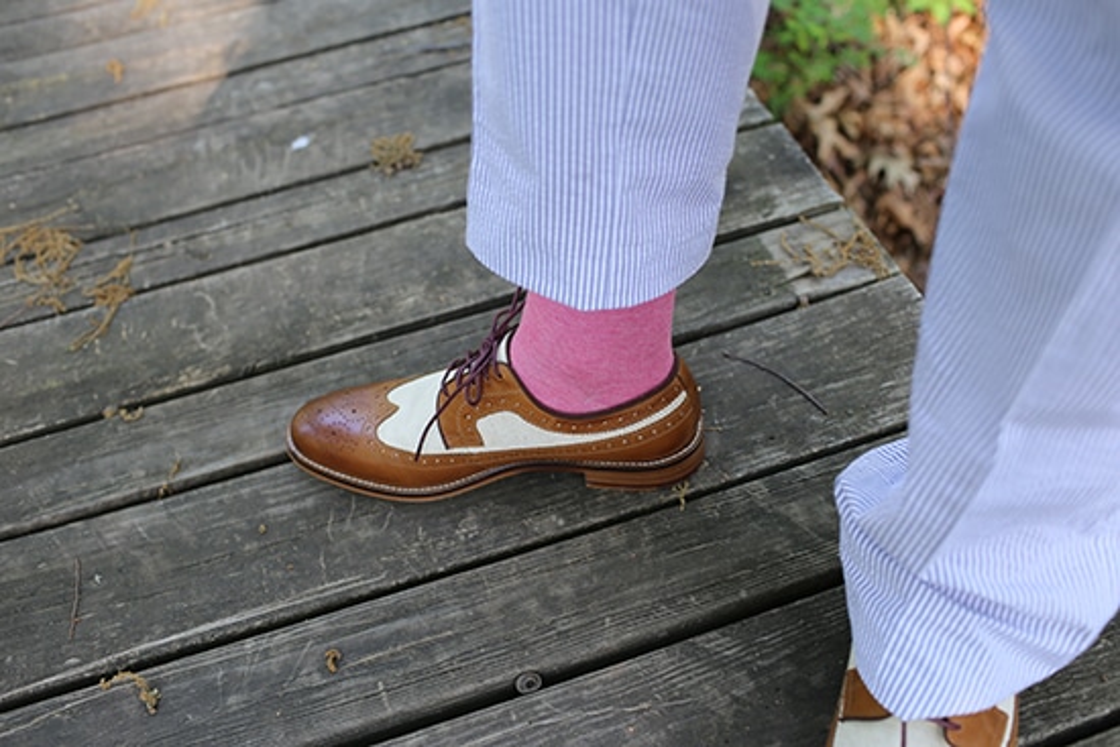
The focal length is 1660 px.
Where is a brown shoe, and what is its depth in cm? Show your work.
Pixel: (491, 432)
Edges: (288, 436), (699, 428)
Apparent size = sqrt((699 - 288)^2 + (436 - 428)^2) = 411 px
Real size ≈ 29.1 cm
Depth = focal length * real size / apparent size = 1660 * 29.1 / 411 = 117.5 cm
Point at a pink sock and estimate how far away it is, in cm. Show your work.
Pixel: (593, 353)
Edges: (512, 359), (670, 347)
Apparent size = sqrt((670 - 512)^2 + (359 - 347)^2) = 158 px
Real size ≈ 10.7 cm
Depth = focal length * real size / apparent size = 1660 * 10.7 / 158 = 112.4 cm
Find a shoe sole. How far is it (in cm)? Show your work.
Pixel: (487, 477)
Edges: (296, 465), (703, 461)
Apparent size = sqrt((703 - 296)^2 + (465 - 461)^2) = 407 px
Real size ≈ 29.0 cm
Depth = focal length * real size / apparent size = 1660 * 29.0 / 407 = 118.3 cm
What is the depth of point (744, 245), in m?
1.36
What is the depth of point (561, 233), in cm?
98.3
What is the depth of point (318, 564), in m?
1.17
